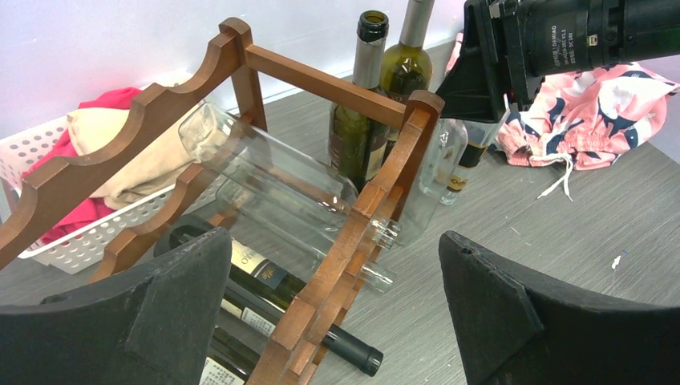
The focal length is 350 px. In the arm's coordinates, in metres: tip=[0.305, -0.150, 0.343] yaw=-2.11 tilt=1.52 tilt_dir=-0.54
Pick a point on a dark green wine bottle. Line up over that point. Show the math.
Dark green wine bottle: pixel (232, 358)
Going straight down, the gripper lands at: (330, 302)
Gap right in the picture ≈ -0.097 m
Gap up in the picture ≈ 0.003 m
Picture right, in the arm's axes = (cos(yaw), sin(yaw)) = (cos(-2.11), sin(-2.11)) = (-0.513, -0.858)
Picture up, in the arm's axes = (-sin(yaw), cos(yaw)) = (0.858, -0.513)
Move = gap right * picture right + gap up * picture up = -0.097 * (-0.513, -0.858) + 0.003 * (0.858, -0.513) = (0.052, 0.082) m
Goal = tip + move = (0.305, -0.150) + (0.052, 0.082) = (0.357, -0.068) m
Length of the move = sqrt(0.052^2 + 0.082^2) = 0.097 m
Lined up to begin with (within 0.02 m)? 0.097 >= 0.02, so no
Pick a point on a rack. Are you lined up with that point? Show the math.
Rack: pixel (236, 59)
Going straight down, the gripper lands at: (330, 302)
Gap right in the picture ≈ -0.100 m
Gap up in the picture ≈ 0.249 m
Picture right, in the arm's axes = (cos(yaw), sin(yaw)) = (cos(-2.11), sin(-2.11)) = (-0.513, -0.858)
Picture up, in the arm's axes = (-sin(yaw), cos(yaw)) = (0.858, -0.513)
Move = gap right * picture right + gap up * picture up = -0.100 * (-0.513, -0.858) + 0.249 * (0.858, -0.513) = (0.265, -0.042) m
Goal = tip + move = (0.305, -0.150) + (0.265, -0.042) = (0.570, -0.192) m
Length of the move = sqrt(0.265^2 + (-0.042)^2) = 0.268 m
Lined up (within 0.02 m)? 0.268 >= 0.02, so no
